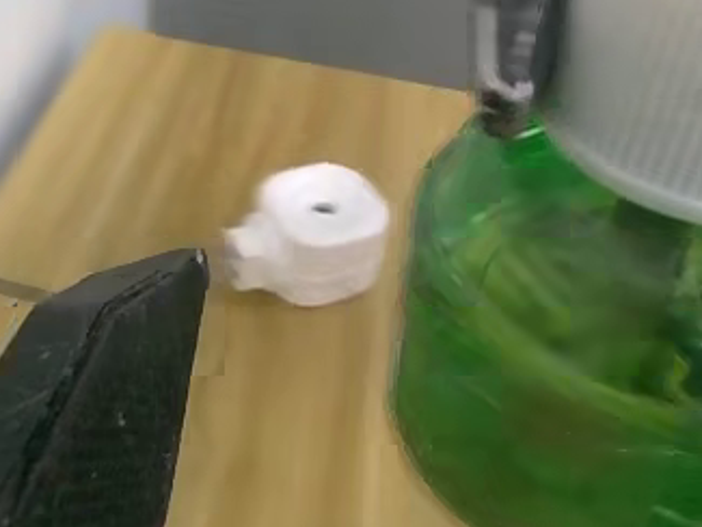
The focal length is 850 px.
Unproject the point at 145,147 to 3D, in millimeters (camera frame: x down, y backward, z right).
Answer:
(-63, -470, -110)

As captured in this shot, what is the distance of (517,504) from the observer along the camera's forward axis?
0.275ft

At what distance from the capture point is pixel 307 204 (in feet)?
1.305

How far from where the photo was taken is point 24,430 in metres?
0.066

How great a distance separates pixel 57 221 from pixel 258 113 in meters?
0.135

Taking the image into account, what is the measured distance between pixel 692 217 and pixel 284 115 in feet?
1.477

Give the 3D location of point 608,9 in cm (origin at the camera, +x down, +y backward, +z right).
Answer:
(-1.8, -5.8, 1.8)

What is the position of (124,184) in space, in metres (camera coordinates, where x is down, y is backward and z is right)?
(-0.041, -0.447, -0.115)

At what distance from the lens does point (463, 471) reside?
87 millimetres

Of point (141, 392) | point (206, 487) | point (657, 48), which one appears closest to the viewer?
point (657, 48)

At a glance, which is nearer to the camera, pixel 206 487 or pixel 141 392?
pixel 141 392

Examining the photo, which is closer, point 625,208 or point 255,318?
point 625,208

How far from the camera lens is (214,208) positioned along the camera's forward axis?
441mm

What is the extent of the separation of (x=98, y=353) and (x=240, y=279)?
32.7 cm

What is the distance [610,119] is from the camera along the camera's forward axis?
0.062m

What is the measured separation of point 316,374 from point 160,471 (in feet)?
0.959

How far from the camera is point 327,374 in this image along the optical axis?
0.377 meters

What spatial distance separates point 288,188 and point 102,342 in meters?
0.332

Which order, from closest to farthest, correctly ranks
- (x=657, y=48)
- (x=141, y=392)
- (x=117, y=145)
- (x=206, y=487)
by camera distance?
(x=657, y=48)
(x=141, y=392)
(x=206, y=487)
(x=117, y=145)

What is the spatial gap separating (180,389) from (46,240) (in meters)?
0.347

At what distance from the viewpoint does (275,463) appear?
0.348 metres

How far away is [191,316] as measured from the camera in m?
0.093
